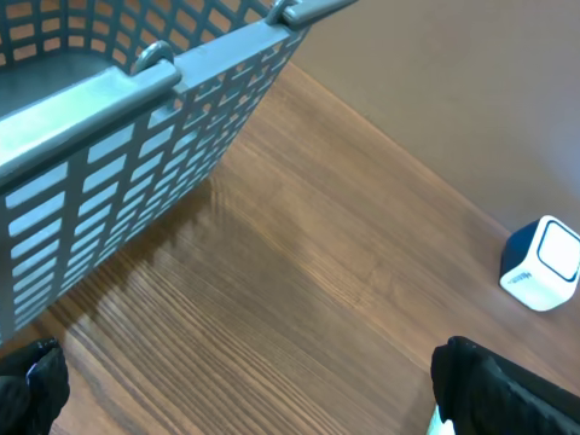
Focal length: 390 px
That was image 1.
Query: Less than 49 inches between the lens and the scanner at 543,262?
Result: yes
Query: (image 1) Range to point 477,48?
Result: The camera is 23.9 inches from point 477,48.
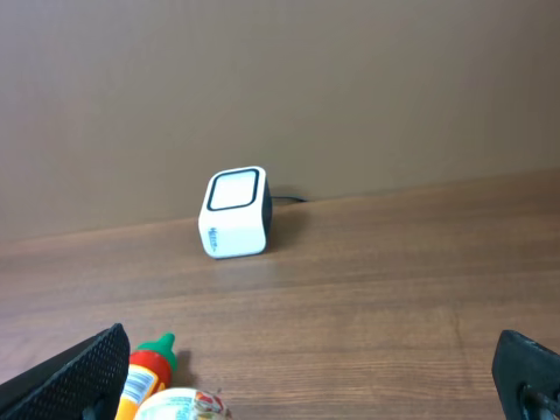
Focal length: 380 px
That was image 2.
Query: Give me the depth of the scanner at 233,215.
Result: I'd estimate 20.1 inches.
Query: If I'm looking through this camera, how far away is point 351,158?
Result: I'd estimate 23.7 inches.
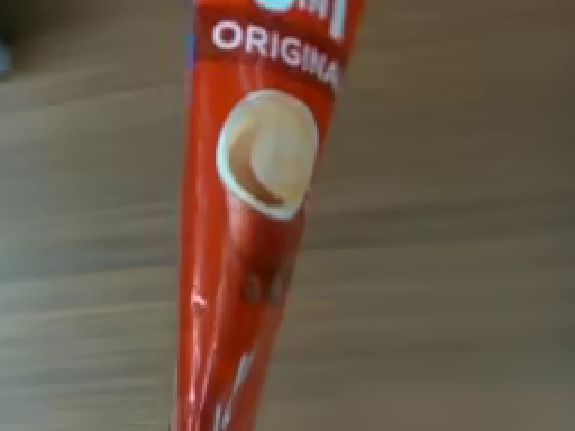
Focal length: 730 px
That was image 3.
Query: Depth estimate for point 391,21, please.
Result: Roughly 10.6 inches.
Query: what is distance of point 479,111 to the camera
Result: Maybe 10.5 inches.
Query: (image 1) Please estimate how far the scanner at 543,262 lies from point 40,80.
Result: The distance is about 28.4 inches.
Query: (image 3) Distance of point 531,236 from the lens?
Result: The depth is 10.5 inches.
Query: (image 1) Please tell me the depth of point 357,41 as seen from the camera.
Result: Its depth is about 26.4 inches.
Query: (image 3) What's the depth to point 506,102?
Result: 10.5 inches from the camera.
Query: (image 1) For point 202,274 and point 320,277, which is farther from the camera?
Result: I'd go with point 320,277.
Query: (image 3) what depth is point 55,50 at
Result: Estimated at 10.6 inches.
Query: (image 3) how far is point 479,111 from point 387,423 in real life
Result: About 4.5 inches apart.
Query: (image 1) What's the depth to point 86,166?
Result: 6.3 inches from the camera.
